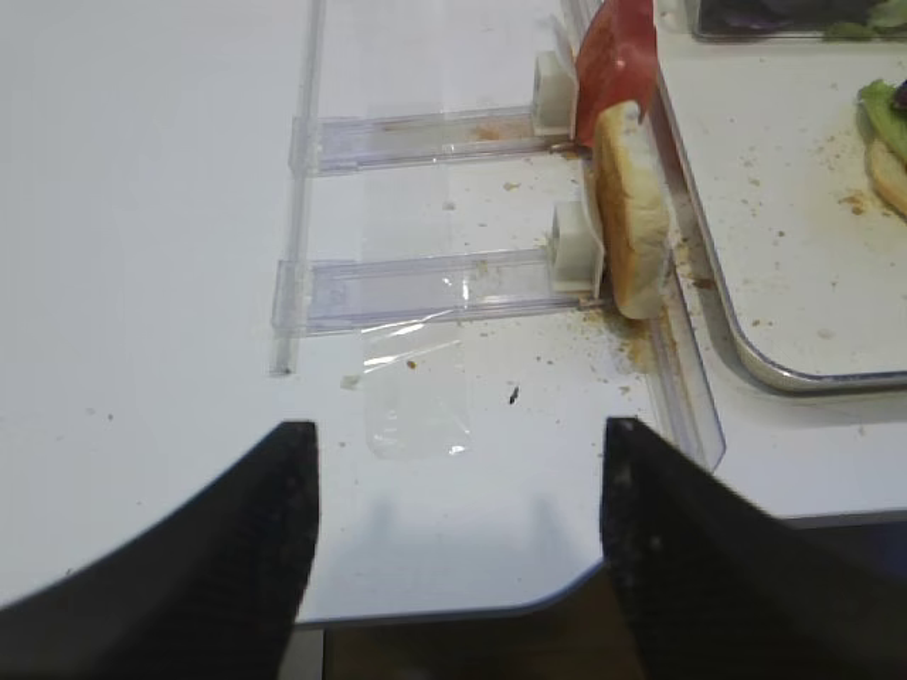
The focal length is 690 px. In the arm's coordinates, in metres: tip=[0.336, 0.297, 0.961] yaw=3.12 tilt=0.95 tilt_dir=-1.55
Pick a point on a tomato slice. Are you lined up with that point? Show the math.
Tomato slice: at (618, 53)
Going straight down, the gripper lands at: (478, 620)
Offset right in the image ≈ 0.071 m
Offset up in the image ≈ 0.233 m
Image right, in the arm's axes = (cos(yaw), sin(yaw)) = (cos(3.12), sin(3.12)) = (-1.000, 0.022)
Image up, in the arm's axes = (-sin(yaw), cos(yaw)) = (-0.022, -1.000)
Move = offset right × image right + offset up × image up = 0.071 × (-1.000, 0.022) + 0.233 × (-0.022, -1.000) = (-0.076, -0.231) m
Target = tip + move = (0.336, 0.297) + (-0.076, -0.231) = (0.260, 0.066) m
Distance to move = √((-0.076)² + (-0.231)²) = 0.243 m
Lined up (within 0.02 m)? 0.243 ≥ 0.02, so no
